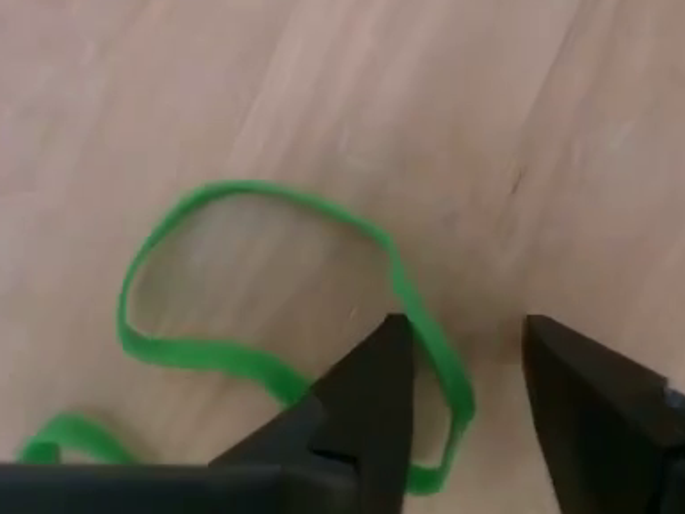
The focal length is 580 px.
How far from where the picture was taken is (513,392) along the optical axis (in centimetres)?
10.8

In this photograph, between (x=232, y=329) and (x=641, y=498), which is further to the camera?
(x=232, y=329)

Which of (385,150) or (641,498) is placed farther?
(385,150)

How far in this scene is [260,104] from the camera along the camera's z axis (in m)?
0.101

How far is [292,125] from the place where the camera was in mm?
101

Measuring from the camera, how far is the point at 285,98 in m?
0.101

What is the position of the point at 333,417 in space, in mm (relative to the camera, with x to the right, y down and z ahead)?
(-1, 18, 67)

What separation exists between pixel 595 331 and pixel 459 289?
0.093ft

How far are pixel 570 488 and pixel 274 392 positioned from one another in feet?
0.170

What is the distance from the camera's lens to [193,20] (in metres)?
0.099

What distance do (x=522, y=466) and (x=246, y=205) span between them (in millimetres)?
72

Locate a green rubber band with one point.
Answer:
(239, 280)

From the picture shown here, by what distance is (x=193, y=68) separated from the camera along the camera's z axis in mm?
100

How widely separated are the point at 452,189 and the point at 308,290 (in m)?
0.032

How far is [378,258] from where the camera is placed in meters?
0.104

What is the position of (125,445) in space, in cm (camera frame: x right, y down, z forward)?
(-3.8, 3.3, 10.8)

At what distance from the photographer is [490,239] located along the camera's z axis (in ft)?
0.342

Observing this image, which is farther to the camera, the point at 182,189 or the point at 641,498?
the point at 182,189
